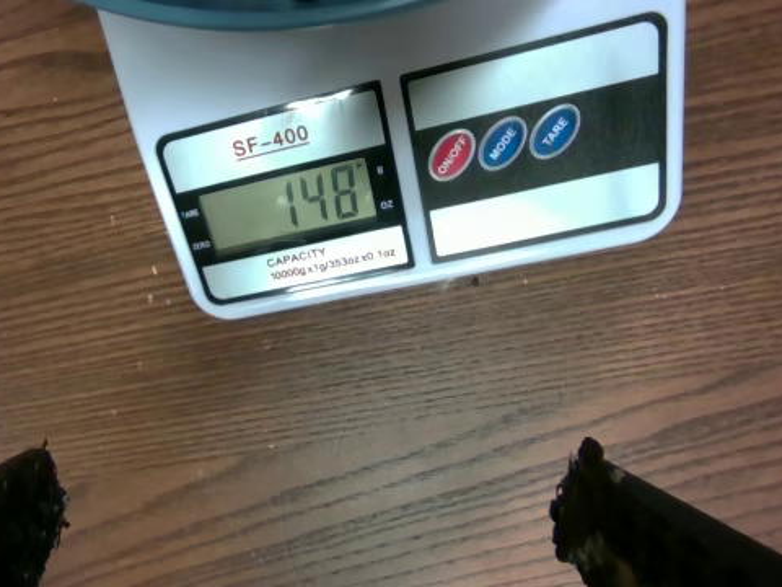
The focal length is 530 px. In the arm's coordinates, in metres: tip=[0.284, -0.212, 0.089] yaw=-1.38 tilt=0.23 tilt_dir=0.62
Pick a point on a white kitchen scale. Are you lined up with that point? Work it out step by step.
White kitchen scale: pixel (434, 144)
Where the gripper would land: (346, 322)
Offset right in the picture ~ 0.025 m
Offset up in the picture ~ 0.061 m
Picture right, in the arm's axes = (cos(yaw), sin(yaw)) = (cos(-1.38), sin(-1.38)) = (0.190, -0.982)
Picture up, in the arm's axes = (-sin(yaw), cos(yaw)) = (0.982, 0.190)
Move = offset right * picture right + offset up * picture up = 0.025 * (0.190, -0.982) + 0.061 * (0.982, 0.190) = (0.065, -0.013) m
Target = tip + move = (0.284, -0.212) + (0.065, -0.013) = (0.349, -0.225) m
Distance to move = sqrt(0.065**2 + (-0.013)**2) = 0.066 m
Lined up (within 0.02 m)? 0.066 >= 0.02, so no
